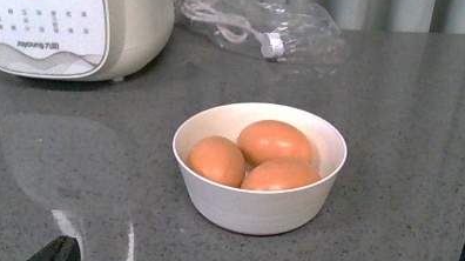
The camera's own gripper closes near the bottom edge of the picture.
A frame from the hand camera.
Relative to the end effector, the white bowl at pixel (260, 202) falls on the right.
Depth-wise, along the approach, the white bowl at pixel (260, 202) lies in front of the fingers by 15.0 cm.
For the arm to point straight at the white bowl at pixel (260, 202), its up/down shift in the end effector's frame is 10.1 cm down.
